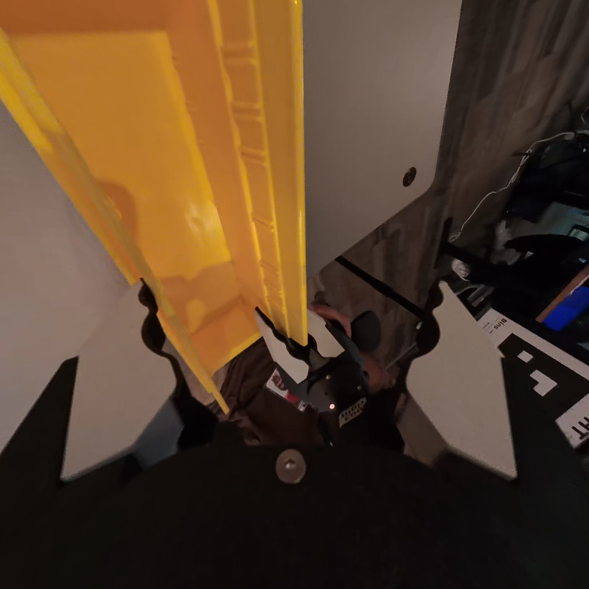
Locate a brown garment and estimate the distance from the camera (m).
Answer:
(271, 414), 0.595 m

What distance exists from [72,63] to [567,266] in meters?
2.356

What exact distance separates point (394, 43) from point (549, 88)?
2390 mm

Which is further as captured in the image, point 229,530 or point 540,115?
point 540,115

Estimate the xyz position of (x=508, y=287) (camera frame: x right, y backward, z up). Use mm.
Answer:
(1620, -1871, 55)

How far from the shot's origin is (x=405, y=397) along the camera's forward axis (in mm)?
68

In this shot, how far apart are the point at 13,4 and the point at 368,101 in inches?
13.49

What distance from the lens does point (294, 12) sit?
101 millimetres

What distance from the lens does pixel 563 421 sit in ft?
1.581

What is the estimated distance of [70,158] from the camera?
0.091 meters

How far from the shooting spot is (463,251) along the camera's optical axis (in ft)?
6.685

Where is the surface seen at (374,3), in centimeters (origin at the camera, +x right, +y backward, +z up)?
(8.7, -27.1, 31.9)

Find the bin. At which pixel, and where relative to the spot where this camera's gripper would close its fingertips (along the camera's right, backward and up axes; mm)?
(143,159), offset (-110, -27, 84)

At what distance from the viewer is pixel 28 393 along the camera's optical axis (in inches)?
12.13

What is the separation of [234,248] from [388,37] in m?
0.322

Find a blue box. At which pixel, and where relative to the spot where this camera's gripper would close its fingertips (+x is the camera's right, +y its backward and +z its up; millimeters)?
(564, 315), offset (1815, -1510, -156)

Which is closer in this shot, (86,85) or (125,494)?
(125,494)

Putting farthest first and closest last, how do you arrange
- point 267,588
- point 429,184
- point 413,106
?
point 429,184
point 413,106
point 267,588

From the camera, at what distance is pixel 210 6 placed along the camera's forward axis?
0.404ft

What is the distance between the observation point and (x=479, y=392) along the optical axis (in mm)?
69
